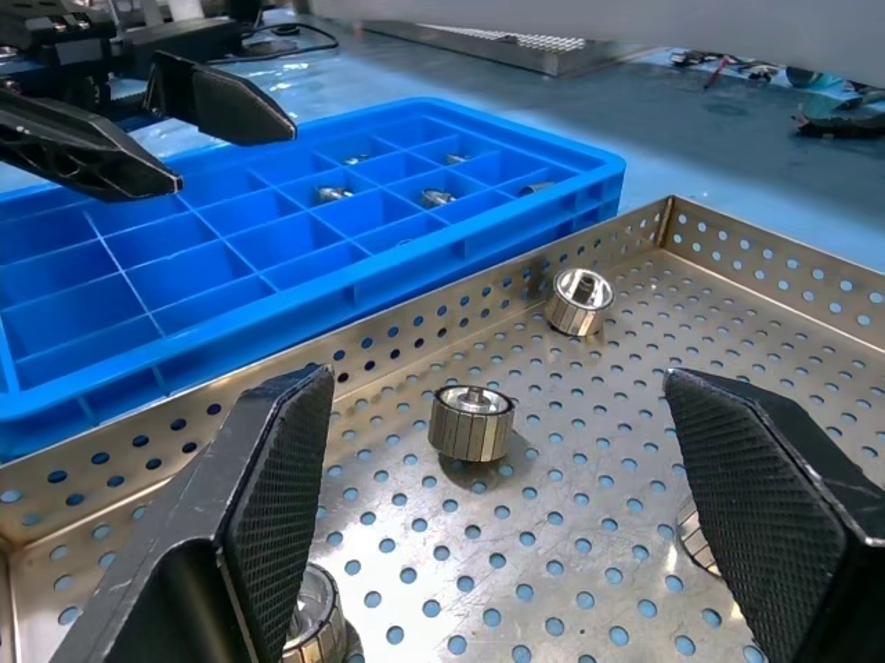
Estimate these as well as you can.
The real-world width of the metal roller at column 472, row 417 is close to 3.2 centimetres.
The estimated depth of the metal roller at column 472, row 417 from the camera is 21.4 centimetres.
